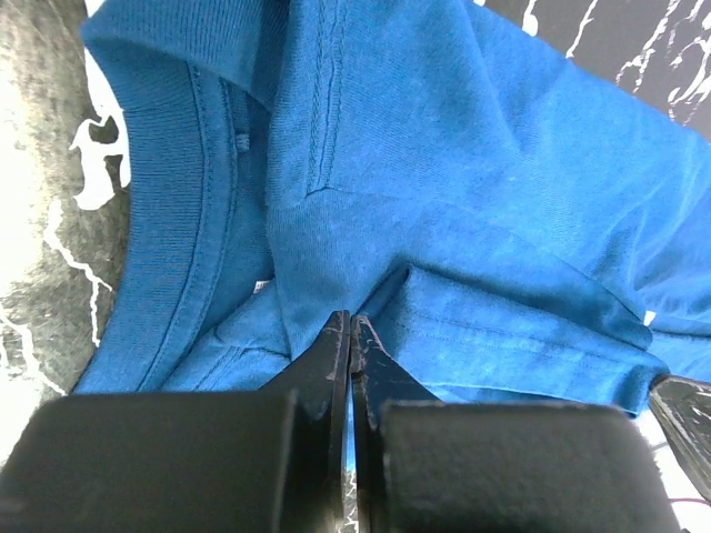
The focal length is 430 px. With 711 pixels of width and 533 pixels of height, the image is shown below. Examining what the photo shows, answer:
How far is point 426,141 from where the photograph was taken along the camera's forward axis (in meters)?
0.13

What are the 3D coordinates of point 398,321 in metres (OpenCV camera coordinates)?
(0.015, 0.018, 0.156)

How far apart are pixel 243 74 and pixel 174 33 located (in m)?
0.02

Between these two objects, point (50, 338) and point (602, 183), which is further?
point (602, 183)

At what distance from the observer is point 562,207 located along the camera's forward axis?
0.17m

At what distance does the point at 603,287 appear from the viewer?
0.21 meters

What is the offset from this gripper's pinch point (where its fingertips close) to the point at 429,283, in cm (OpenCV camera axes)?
(2.8, -1.4, 1.1)

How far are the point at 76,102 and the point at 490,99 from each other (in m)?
0.10

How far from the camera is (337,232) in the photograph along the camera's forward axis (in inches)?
5.36

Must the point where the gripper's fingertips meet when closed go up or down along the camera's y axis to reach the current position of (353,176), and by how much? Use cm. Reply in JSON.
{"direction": "up", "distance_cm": 4.7}

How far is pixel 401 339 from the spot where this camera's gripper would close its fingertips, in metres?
0.02

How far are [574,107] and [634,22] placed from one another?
59mm

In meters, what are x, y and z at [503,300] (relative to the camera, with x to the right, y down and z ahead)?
(0.061, 0.012, 0.181)

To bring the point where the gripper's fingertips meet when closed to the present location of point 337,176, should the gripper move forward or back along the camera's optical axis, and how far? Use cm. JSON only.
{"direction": "back", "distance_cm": 2.5}

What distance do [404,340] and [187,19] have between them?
11.5cm

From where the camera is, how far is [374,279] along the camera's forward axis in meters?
0.15

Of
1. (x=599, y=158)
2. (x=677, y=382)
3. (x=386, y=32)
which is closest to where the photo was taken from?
(x=386, y=32)

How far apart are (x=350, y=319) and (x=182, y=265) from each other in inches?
2.16

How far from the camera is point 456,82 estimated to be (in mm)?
116

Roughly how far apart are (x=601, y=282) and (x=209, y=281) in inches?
7.17

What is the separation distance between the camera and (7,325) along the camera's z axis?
0.12 m

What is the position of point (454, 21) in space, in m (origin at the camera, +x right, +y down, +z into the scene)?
(0.024, -0.061, 0.106)

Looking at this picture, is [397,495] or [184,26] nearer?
[397,495]

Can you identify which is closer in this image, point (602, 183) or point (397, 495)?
point (397, 495)

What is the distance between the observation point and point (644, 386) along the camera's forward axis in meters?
0.22

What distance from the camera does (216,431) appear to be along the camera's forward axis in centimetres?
3.2

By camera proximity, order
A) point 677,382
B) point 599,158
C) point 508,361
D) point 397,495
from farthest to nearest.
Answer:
1. point 677,382
2. point 508,361
3. point 599,158
4. point 397,495
